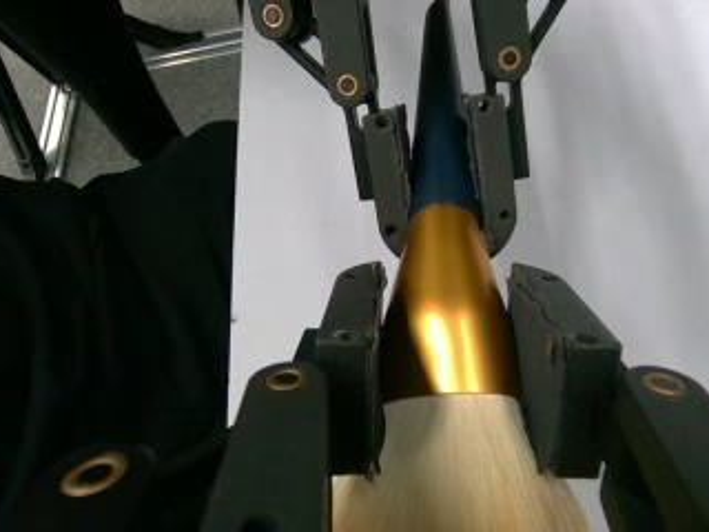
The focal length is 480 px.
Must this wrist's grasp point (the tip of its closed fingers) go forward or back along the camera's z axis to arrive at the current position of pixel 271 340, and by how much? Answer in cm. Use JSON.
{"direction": "forward", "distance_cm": 9.0}

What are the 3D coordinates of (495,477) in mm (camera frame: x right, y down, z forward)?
(20, 30, 66)

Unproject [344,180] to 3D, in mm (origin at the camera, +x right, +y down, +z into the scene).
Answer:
(-4, -39, 219)

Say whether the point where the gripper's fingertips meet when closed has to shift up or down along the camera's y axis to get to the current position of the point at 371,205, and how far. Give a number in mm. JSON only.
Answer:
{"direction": "up", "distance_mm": 35}

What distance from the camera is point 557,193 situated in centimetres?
19.1

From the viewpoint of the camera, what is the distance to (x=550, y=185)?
193 mm

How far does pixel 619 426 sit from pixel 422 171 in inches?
2.44

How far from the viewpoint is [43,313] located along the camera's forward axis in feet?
0.903

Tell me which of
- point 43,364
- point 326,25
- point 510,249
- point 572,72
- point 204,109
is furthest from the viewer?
point 204,109

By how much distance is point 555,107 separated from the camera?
0.672ft

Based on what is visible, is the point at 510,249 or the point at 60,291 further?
the point at 60,291

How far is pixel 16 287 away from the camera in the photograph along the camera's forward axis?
0.910 ft

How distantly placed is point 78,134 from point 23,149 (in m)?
0.136

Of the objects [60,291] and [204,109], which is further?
[204,109]

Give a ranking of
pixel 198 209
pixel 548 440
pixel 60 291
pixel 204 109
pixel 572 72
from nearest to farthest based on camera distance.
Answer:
pixel 548 440 < pixel 572 72 < pixel 60 291 < pixel 198 209 < pixel 204 109

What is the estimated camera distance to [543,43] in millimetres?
217

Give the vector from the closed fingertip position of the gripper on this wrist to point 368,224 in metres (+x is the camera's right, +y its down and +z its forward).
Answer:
(-0.012, -0.026, 0.097)

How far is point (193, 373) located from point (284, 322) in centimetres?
11.7

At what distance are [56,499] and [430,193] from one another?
0.262 feet

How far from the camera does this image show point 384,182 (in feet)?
0.367

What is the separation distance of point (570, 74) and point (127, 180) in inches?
11.73

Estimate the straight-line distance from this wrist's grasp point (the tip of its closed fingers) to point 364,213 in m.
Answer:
0.105

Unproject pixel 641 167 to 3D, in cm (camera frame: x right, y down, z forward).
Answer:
(11.7, -4.0, 18.6)

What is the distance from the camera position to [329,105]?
0.236m

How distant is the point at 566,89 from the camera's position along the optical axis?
206mm

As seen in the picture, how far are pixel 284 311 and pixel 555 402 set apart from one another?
0.146m

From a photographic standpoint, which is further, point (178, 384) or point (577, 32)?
point (178, 384)
